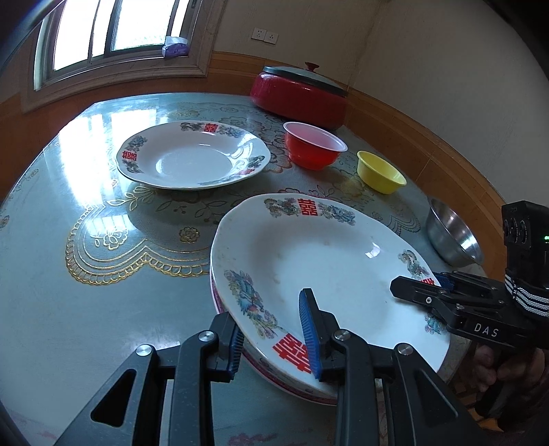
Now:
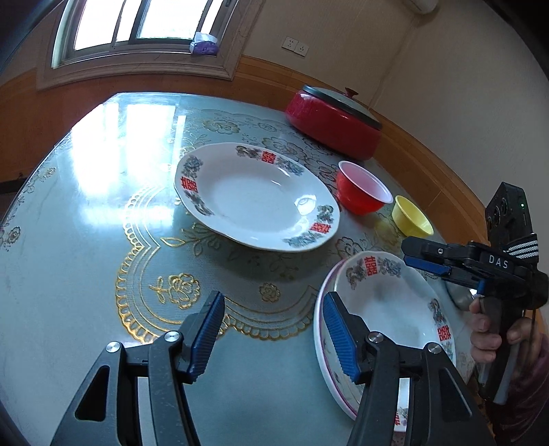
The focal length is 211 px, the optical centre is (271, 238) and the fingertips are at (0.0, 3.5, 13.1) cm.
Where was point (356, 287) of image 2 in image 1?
[280, 217]
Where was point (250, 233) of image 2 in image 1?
[176, 183]
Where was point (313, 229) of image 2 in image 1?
[237, 174]
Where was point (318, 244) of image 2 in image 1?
[232, 181]
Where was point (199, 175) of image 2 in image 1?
[142, 149]
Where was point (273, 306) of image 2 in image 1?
[190, 246]
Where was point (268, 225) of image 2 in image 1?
[197, 178]
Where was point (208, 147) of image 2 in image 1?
[154, 128]
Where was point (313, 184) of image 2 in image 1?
[249, 142]
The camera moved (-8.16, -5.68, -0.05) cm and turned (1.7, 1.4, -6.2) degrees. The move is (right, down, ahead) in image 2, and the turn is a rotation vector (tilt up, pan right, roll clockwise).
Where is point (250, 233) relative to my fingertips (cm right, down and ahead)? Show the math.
Match in image 1: (176, 183)
Lens distortion: too large to triangulate
Depth ~ 20.8 cm
Right of the camera = (x - centre x) * depth / focal length = (250 - 271) * 20.8 / 211 = -2.1 cm
Down from the camera = (y - centre y) * depth / focal length = (233 - 238) * 20.8 / 211 = -0.5 cm
Offset = (right, down, depth) - fingertips = (-2.1, -0.5, 20.8) - (0.0, 3.5, 13.1) = (-2.1, -4.0, 7.7) cm
Between the fingers? no
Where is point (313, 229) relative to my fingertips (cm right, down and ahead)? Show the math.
Match in image 1: (237, 174)
Lens distortion: small
Corrected for the turn = (237, 174) rotated by (-1.7, -1.4, 6.2) degrees = (239, 177)
Parallax in x = 239 - 313 = -74 px
Pixels from centre = 239 - 271 = -32 px
Depth = (focal length * move right - pixels from centre * move ahead) / parallax = (211 * (-8.16) - (-32) * (-0.05)) / (-74) = (-1721.76 - 1.6) / (-74) = -1723.36 / (-74) = 23.3 cm
Right of the camera = (x - centre x) * depth / focal length = (313 - 271) * 23.3 / 211 = 4.6 cm
Down from the camera = (y - centre y) * depth / focal length = (229 - 238) * 23.3 / 211 = -1.0 cm
Offset = (right, down, depth) - fingertips = (4.6, -1.0, 23.3) - (0.0, 3.5, 13.1) = (4.6, -4.5, 10.2) cm
Between the fingers? no
